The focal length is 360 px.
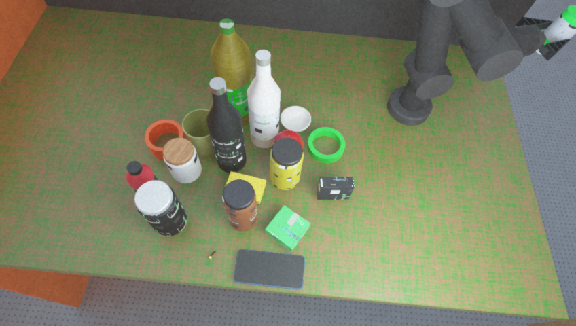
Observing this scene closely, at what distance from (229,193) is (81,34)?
32.04 inches

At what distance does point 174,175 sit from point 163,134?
16.2cm

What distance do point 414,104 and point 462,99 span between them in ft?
0.70

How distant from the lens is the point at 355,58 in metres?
1.14

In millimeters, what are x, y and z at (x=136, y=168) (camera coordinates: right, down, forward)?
(-328, 11, 769)

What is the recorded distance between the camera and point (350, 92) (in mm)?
1068

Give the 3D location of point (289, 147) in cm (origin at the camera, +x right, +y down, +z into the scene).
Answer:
(0.4, -3.4, 80.1)

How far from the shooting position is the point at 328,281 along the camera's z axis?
2.632 feet

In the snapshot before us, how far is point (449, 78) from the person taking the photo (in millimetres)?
864

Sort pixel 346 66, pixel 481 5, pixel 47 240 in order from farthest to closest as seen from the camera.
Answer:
pixel 346 66, pixel 47 240, pixel 481 5

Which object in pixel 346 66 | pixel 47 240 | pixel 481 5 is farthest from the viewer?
pixel 346 66

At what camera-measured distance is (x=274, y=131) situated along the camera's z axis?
90.9cm

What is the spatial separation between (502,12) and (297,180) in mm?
810

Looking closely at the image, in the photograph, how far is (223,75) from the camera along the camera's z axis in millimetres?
815

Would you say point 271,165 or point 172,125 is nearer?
point 271,165

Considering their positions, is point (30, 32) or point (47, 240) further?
point (30, 32)

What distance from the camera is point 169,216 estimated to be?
0.74m

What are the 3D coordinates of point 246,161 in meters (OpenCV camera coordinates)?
(-0.110, -0.004, 0.938)

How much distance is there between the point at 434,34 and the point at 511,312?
0.63 meters

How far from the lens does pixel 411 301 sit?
0.79 m

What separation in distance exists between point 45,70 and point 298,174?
2.709 ft

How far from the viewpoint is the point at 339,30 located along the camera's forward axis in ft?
3.85
